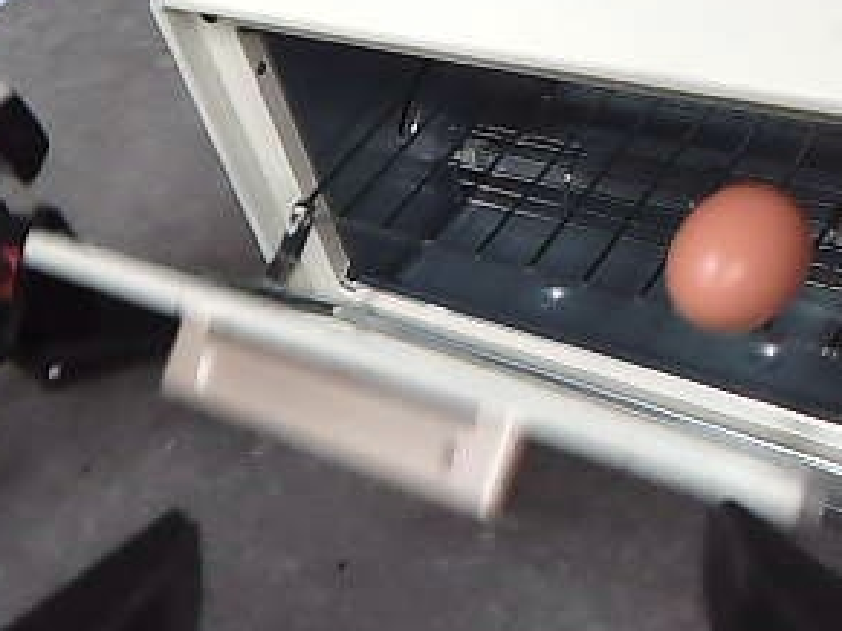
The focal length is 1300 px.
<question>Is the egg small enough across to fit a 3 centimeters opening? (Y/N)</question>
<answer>N</answer>
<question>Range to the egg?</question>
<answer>~43.9 centimeters</answer>
